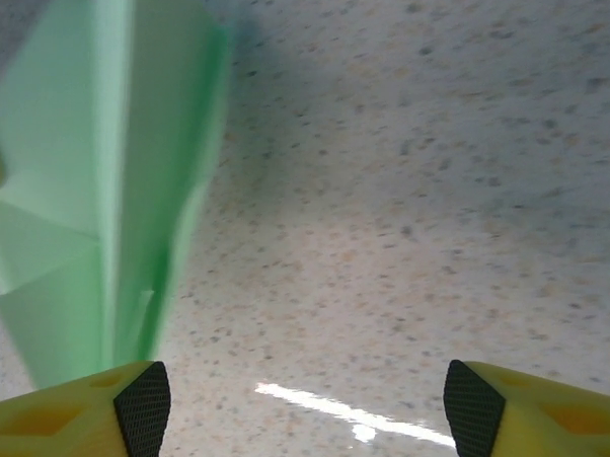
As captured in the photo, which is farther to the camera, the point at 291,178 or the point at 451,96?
the point at 291,178

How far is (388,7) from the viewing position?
15.5 cm

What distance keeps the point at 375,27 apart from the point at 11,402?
6.39 inches

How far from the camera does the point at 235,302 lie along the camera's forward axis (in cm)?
19.2

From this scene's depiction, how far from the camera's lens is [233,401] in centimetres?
19.5

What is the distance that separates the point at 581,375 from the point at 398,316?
62 mm

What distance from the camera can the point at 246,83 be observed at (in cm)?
18.6

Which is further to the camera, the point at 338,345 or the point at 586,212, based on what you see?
the point at 338,345

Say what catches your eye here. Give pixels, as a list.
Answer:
- plane (98,189)

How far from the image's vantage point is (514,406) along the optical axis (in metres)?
0.07

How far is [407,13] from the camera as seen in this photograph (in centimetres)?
15.1

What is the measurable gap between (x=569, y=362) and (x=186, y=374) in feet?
0.57

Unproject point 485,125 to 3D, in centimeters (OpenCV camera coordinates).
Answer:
(6.4, -3.6, 14.0)

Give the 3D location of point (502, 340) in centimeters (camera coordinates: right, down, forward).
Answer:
(7.0, 4.0, 13.9)

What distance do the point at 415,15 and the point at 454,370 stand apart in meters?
0.13

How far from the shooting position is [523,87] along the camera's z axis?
0.441ft

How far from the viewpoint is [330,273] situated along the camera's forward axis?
0.17 meters

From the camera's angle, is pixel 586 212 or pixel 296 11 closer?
pixel 586 212
